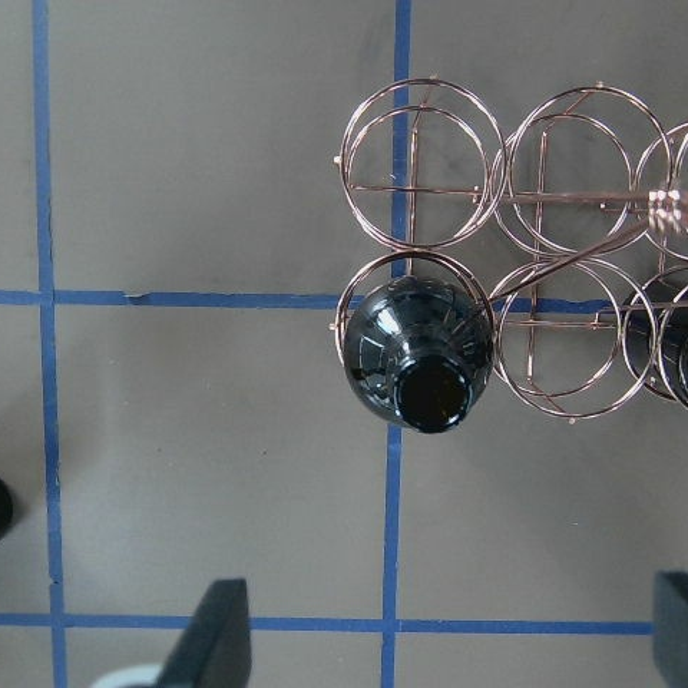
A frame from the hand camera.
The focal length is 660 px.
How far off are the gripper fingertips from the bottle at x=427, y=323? approx. 14.7 cm
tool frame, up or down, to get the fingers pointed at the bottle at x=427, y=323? up
